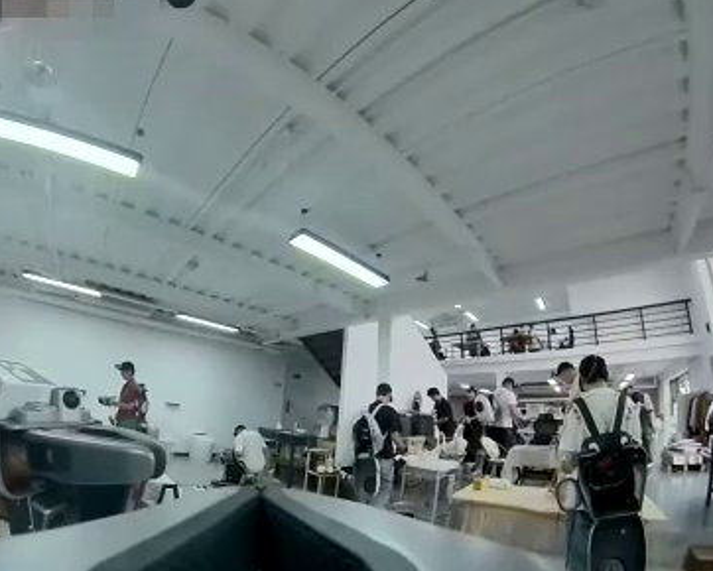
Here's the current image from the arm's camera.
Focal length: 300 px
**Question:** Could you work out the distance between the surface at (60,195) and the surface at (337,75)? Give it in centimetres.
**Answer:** 250 centimetres

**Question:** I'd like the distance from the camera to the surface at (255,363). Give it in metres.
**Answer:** 4.99 metres

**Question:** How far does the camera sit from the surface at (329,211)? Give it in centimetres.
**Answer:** 257 centimetres

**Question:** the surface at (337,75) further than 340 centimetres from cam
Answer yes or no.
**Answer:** no

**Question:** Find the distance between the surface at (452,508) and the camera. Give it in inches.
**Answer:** 110 inches

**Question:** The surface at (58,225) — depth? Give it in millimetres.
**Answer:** 2211 millimetres

